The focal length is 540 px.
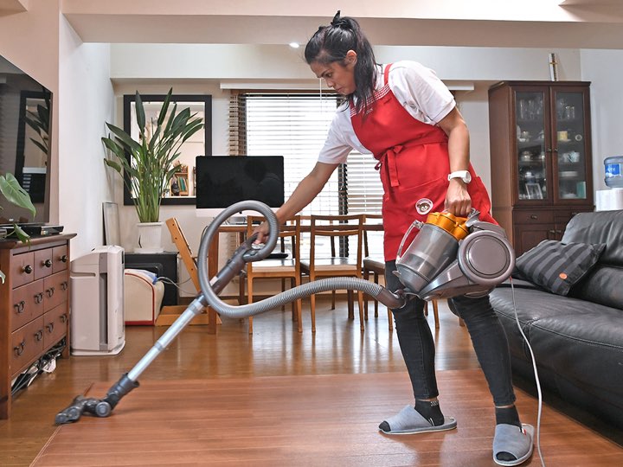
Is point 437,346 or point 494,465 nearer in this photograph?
point 494,465

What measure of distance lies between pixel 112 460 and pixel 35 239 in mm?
1179

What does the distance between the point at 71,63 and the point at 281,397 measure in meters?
2.63

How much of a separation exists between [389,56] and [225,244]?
7.84 ft

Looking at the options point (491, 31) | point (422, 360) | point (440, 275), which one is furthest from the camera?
point (491, 31)

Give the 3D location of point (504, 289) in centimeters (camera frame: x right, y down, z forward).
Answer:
(93, 27, 260)

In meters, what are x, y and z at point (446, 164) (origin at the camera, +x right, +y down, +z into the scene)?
(0.39, -0.20, 1.55)

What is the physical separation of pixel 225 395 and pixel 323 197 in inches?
130

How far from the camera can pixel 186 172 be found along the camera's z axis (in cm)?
515

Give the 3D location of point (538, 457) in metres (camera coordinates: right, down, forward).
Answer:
(0.63, 0.62, 1.52)

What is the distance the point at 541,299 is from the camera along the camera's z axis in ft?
7.66

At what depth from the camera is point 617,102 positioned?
4.80 m

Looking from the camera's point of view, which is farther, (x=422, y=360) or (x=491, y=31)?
(x=491, y=31)

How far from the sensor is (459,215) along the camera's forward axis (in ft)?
4.64

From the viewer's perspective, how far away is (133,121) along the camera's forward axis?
507 cm

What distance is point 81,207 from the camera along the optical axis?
3766mm

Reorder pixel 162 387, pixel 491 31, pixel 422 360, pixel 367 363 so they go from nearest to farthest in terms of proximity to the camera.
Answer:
pixel 422 360 → pixel 162 387 → pixel 367 363 → pixel 491 31

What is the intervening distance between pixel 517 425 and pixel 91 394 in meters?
1.61

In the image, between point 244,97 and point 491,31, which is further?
point 244,97

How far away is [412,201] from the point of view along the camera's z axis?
1579mm

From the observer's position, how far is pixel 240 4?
11.1 feet

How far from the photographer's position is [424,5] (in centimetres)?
347

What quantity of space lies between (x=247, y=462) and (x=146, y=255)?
309 centimetres
